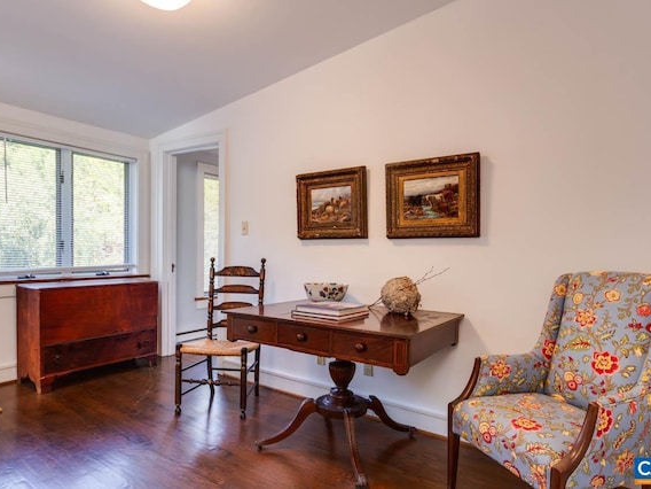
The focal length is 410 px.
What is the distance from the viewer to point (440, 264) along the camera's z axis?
2.36 meters

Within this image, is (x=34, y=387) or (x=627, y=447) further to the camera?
(x=34, y=387)

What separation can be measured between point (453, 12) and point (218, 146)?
208 cm

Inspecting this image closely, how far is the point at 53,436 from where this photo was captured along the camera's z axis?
2.29 metres

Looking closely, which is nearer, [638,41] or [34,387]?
[638,41]

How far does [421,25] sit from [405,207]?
1082 millimetres

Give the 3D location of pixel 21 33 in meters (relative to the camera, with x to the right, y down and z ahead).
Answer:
(-1.72, -1.19, 2.33)

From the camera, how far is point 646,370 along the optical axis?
1.46 metres

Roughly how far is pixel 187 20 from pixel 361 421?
257 centimetres

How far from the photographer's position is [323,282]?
2.75m

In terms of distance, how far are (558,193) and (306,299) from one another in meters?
1.71

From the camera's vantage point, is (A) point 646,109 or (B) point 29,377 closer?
(A) point 646,109

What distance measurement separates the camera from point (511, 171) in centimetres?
214

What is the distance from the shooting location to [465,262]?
7.49ft

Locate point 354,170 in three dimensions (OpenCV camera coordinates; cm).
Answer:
(19, -48, 265)

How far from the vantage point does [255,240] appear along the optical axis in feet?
10.6

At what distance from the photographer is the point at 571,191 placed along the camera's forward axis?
1983 millimetres

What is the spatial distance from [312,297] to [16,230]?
2.46 metres

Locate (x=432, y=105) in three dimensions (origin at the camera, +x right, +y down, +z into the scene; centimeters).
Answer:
(63, -82, 239)

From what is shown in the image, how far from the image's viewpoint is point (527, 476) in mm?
1335

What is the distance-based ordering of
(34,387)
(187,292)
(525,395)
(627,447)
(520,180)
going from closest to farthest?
(627,447) < (525,395) < (520,180) < (34,387) < (187,292)

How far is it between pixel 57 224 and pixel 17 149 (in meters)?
0.64

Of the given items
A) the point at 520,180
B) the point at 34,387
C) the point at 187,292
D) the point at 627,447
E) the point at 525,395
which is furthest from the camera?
the point at 187,292
